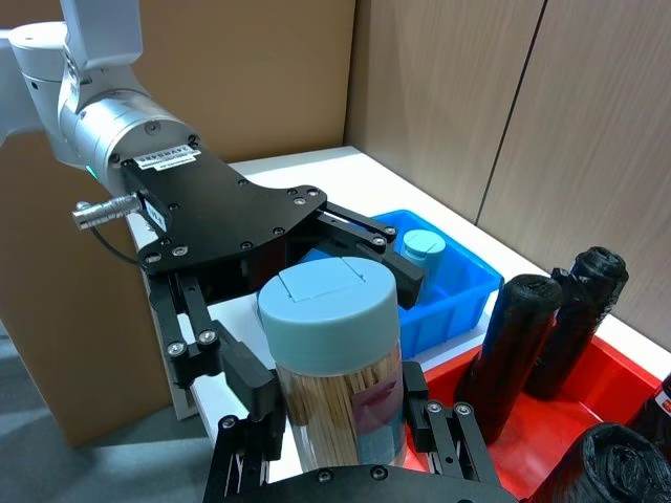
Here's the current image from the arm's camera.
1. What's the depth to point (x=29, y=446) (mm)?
963
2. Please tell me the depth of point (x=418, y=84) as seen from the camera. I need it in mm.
711
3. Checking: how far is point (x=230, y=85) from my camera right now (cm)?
72.8
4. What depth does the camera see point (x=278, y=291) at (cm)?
13.0
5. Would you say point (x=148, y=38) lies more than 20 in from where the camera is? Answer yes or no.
Yes
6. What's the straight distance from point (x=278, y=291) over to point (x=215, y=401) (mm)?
295
